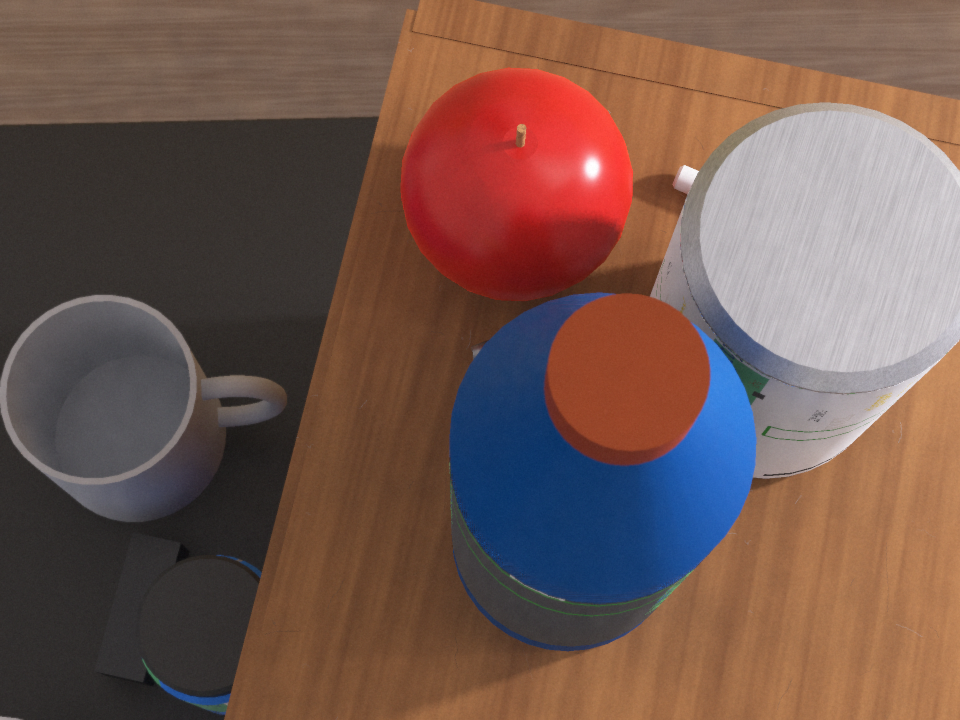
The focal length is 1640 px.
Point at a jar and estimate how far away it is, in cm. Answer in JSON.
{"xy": [197, 627], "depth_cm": 70.5}
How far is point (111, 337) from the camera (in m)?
0.81
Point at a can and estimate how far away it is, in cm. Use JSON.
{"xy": [820, 271], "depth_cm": 38.7}
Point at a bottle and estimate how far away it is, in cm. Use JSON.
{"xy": [593, 466], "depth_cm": 31.8}
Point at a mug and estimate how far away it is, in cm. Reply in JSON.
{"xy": [122, 407], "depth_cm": 84.0}
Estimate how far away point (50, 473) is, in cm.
73.5
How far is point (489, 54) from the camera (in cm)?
52.1
